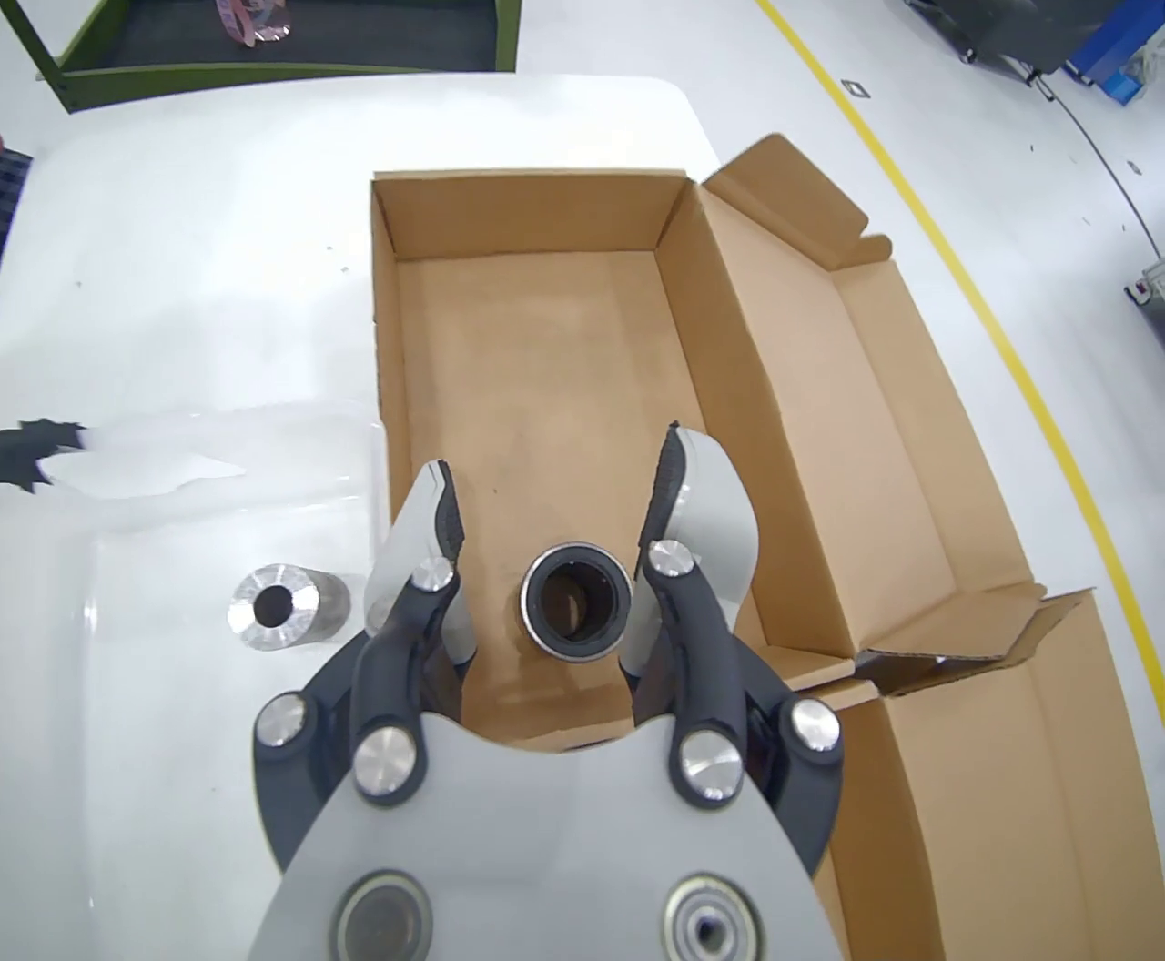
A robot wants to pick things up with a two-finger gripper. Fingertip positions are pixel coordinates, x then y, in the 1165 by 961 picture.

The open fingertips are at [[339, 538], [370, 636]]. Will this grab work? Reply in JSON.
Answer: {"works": false, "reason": "slips"}

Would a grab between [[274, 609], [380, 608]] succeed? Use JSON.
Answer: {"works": false, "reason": "finger_hits_object"}

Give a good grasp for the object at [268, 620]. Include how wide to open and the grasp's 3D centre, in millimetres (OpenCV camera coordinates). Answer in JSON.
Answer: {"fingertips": [[293, 669], [310, 549]], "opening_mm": 59, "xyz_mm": [-135, 74, 219]}

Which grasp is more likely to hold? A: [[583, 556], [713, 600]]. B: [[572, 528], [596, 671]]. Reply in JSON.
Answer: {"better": "B", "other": "finger_hits_object"}

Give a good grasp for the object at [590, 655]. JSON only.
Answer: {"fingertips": [[558, 679], [561, 528]]}

